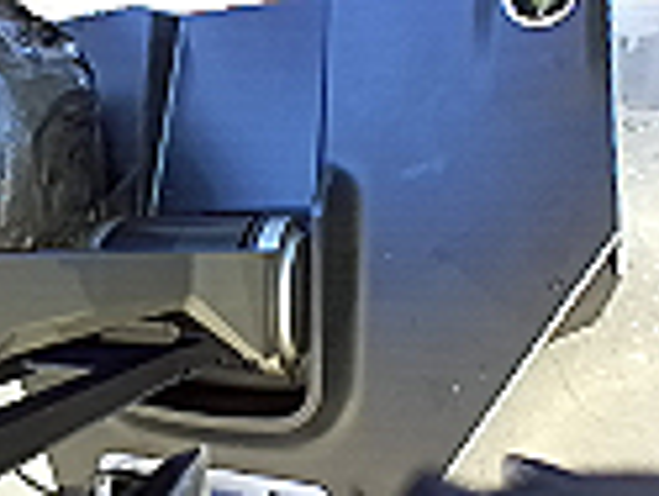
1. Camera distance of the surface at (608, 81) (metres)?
The camera is 0.380 metres from the surface at (608, 81).
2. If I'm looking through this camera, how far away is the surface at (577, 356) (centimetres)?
Maybe 63.1 centimetres.
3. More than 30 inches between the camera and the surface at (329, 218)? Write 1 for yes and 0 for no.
0
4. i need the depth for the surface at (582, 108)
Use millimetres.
Around 383 millimetres.
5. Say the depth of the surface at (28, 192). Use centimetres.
Roughly 30.1 centimetres from the viewpoint.
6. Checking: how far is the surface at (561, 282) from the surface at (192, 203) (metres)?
approx 0.334 metres
